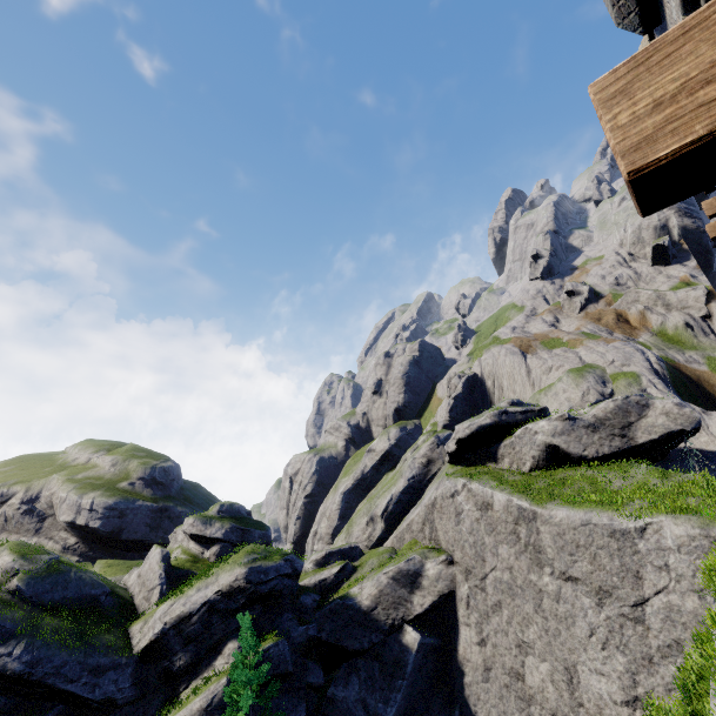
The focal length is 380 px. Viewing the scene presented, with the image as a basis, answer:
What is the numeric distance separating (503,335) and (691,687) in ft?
193

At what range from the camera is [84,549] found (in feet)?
160

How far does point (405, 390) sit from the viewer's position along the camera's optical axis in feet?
247

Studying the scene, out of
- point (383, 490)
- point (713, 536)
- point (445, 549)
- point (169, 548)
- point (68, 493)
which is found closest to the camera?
point (713, 536)

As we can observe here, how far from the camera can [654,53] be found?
1.35 metres

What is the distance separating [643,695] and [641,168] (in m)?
26.5

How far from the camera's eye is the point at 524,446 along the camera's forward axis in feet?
101

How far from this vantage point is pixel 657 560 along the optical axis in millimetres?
17663

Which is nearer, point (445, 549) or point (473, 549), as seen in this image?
point (473, 549)

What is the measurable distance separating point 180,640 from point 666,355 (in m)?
62.4

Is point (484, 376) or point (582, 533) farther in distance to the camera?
point (484, 376)

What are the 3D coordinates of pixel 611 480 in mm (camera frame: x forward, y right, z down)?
(25334, 17386, 8380)

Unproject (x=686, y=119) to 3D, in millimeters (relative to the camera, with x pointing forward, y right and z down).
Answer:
(1228, 1086, -787)

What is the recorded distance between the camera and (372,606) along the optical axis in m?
29.7

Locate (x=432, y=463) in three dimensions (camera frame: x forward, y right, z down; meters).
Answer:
(46.91, 9.35, 13.31)

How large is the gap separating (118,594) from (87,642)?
559 centimetres

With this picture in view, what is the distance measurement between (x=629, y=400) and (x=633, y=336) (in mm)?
32808

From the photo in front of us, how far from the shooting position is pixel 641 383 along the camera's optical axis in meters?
41.4

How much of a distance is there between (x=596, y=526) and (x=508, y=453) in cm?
1189

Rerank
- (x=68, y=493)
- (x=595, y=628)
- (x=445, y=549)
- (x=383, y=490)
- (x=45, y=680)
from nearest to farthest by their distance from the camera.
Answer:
(x=595, y=628)
(x=45, y=680)
(x=445, y=549)
(x=383, y=490)
(x=68, y=493)

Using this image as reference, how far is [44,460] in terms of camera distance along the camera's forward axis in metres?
62.9

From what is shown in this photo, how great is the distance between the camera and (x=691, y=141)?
3.94 ft

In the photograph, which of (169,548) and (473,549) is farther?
(169,548)
